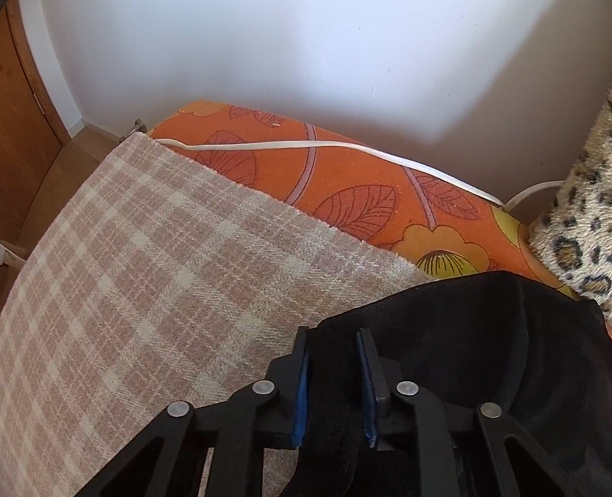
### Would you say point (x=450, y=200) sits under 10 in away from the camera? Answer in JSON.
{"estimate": true}

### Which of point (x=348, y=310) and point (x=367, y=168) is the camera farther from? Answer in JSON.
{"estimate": "point (x=367, y=168)"}

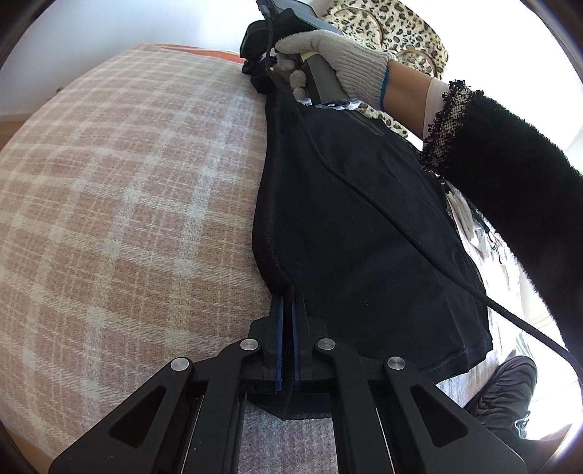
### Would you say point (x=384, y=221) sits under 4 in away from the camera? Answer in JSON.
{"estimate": false}

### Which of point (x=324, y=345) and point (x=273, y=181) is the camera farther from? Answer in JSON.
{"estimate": "point (x=273, y=181)"}

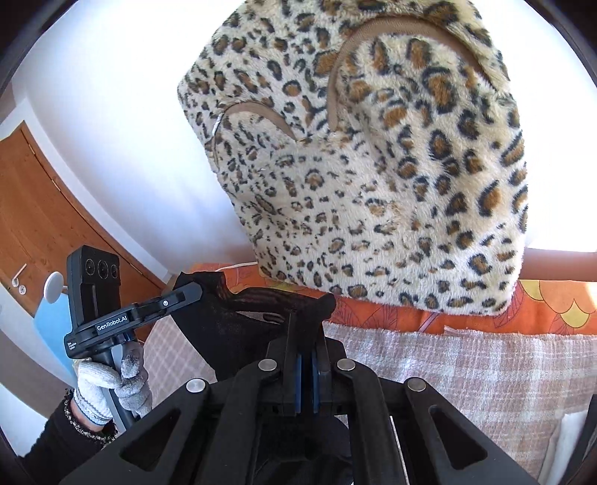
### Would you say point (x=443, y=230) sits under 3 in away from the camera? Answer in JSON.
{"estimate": false}

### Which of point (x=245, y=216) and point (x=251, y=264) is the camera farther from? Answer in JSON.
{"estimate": "point (x=251, y=264)"}

